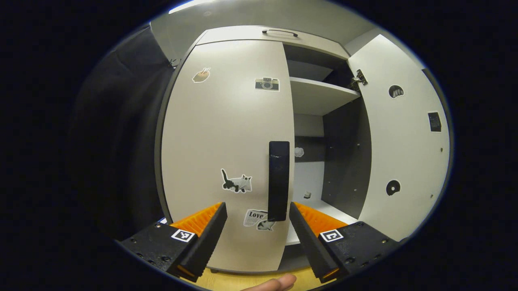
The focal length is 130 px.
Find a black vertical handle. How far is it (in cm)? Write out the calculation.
Location: (279, 146)
Endpoints: (268, 181), (288, 181)
Size in pixels = 288 - 268 = 20 px
Actual size: about 2.9 cm
Depth = focal length * actual size / size in pixels = 130 * 2.9 / 20 = 18.9 cm
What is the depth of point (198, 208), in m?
0.195
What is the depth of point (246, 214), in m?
0.201
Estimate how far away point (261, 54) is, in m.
0.226
